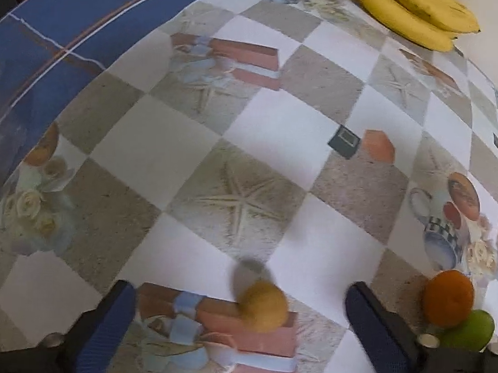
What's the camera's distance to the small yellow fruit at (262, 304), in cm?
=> roughly 12.9 cm
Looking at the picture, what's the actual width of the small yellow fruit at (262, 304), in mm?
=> roughly 25 mm
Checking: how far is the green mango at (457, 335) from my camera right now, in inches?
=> roughly 5.1 in
